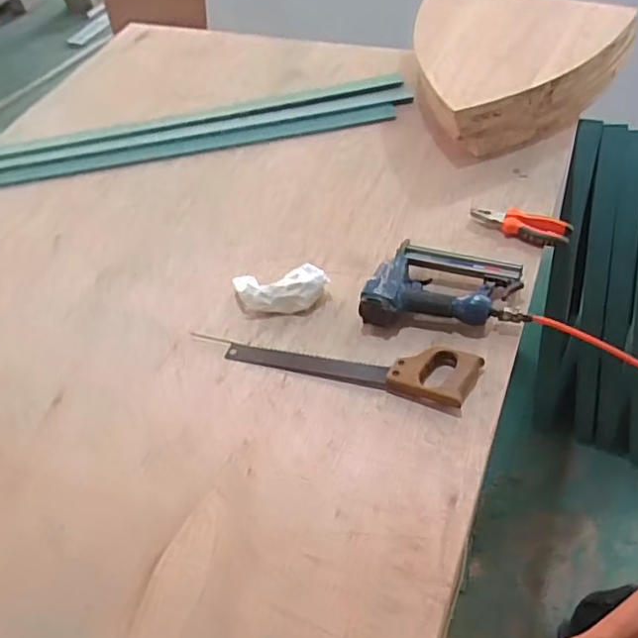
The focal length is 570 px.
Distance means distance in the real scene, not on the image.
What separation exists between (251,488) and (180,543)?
10.7cm

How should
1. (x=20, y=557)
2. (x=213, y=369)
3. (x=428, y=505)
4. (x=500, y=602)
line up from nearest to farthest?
(x=428, y=505), (x=20, y=557), (x=213, y=369), (x=500, y=602)

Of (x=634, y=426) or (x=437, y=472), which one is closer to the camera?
(x=437, y=472)

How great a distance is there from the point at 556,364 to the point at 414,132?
716 millimetres

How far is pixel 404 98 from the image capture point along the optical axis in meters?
1.31

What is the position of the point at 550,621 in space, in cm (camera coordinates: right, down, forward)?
(56.2, 73.8, 123.0)

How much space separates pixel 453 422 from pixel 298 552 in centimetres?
26.4

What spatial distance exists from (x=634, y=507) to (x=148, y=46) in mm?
1707

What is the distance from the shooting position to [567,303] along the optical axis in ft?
4.75

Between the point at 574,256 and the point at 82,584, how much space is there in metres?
1.19

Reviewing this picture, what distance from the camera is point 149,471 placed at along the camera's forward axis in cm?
81.6

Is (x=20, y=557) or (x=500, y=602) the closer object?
(x=20, y=557)

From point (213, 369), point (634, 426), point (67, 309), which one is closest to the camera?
point (213, 369)

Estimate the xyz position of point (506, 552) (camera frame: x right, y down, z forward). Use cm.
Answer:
(48.4, 60.2, 134.7)

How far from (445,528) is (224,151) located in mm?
939

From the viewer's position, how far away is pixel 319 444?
78.2 cm

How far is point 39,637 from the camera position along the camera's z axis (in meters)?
0.68

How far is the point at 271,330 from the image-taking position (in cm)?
94.3

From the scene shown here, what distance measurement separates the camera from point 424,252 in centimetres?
93.8

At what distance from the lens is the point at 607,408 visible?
4.807ft

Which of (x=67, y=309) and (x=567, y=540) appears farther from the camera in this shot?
(x=567, y=540)

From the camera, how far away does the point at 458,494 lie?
0.69 metres

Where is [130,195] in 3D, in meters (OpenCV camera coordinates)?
(-0.341, -0.220, 1.237)
